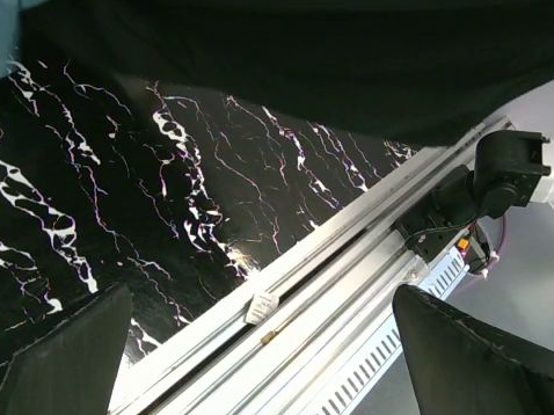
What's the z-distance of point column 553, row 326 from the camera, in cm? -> Looks like 66.2 centimeters.
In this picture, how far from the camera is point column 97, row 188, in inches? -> It's 16.7 inches away.
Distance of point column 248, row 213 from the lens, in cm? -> Maybe 49.1 centimeters.
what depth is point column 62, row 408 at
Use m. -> Estimated at 0.097 meters.
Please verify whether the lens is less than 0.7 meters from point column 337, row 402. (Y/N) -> Y.
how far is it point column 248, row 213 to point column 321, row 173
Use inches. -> Approximately 4.9 inches.
